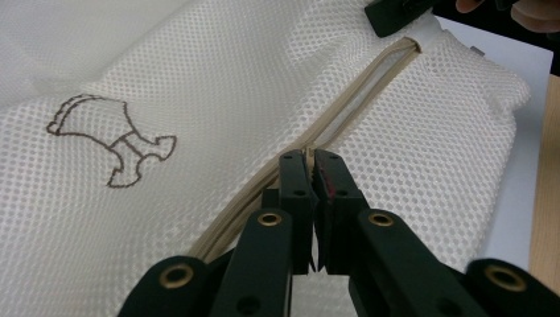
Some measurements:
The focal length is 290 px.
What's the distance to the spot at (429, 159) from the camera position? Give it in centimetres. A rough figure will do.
15 cm
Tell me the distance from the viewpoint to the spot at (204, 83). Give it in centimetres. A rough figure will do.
22 cm
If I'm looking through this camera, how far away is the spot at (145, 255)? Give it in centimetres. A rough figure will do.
12 cm
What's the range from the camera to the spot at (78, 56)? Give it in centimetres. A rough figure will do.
26 cm
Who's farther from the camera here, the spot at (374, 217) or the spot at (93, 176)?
the spot at (93, 176)
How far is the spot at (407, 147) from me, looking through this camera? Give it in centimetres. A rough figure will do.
15 cm
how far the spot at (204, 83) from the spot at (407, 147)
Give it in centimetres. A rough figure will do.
15 cm
